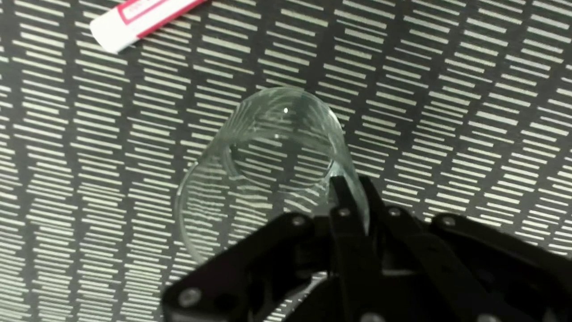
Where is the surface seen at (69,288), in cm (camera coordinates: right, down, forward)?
(-17.3, 10.0, 26.0)

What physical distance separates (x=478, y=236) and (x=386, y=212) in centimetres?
3.2

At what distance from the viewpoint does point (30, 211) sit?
22.9 cm

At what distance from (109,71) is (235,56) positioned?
2.92 inches

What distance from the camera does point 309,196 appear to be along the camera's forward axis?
231 mm

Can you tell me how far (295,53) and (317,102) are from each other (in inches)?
1.24

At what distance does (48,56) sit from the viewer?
0.187 m

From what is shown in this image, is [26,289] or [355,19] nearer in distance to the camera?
[355,19]

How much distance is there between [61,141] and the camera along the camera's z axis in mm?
208

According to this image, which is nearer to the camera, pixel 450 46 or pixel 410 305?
pixel 410 305

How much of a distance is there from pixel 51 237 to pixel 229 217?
0.131 meters

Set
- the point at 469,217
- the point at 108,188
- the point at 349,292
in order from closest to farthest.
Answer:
the point at 349,292 < the point at 108,188 < the point at 469,217

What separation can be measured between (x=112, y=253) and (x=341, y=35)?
0.732 ft

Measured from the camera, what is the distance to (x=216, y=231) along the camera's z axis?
9.41 inches

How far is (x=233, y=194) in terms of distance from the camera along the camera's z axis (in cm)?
23.0

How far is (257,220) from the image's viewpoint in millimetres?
237

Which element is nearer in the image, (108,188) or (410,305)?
(410,305)

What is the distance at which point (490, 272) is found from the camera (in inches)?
4.18

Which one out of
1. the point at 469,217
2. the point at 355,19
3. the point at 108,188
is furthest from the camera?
the point at 469,217

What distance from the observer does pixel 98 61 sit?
0.619 ft

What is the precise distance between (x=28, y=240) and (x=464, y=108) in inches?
12.45

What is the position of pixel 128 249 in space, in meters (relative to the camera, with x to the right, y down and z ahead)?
(-0.120, 0.065, 0.245)

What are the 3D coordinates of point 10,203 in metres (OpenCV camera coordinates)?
(-0.192, 0.029, 0.226)
